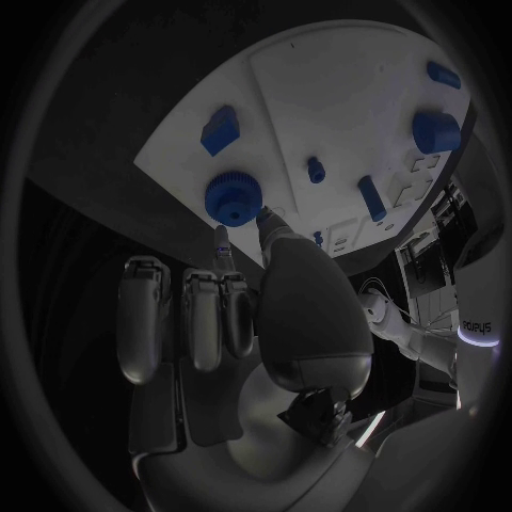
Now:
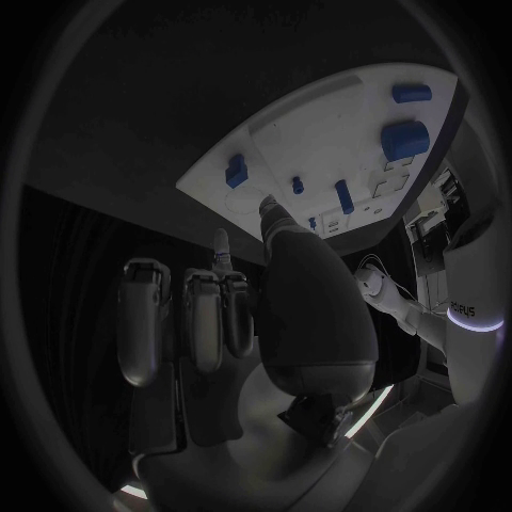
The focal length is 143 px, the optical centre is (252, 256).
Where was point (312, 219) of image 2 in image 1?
[317, 233]
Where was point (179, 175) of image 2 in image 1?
[140, 144]
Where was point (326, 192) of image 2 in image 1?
[344, 194]
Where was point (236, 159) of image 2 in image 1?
[222, 113]
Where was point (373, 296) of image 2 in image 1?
[377, 323]
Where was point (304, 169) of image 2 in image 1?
[325, 146]
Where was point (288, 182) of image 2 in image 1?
[301, 166]
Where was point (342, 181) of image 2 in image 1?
[368, 178]
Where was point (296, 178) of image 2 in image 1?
[312, 160]
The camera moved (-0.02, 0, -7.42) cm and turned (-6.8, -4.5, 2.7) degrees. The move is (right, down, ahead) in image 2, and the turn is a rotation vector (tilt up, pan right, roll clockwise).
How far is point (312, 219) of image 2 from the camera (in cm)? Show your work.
Same point in image 1: (317, 233)
Lens distortion: too large to triangulate
Estimated depth ≈ 29.0 cm
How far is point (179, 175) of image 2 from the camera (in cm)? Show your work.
Same point in image 1: (140, 144)
Lens distortion: too large to triangulate
Estimated depth ≈ 16.2 cm
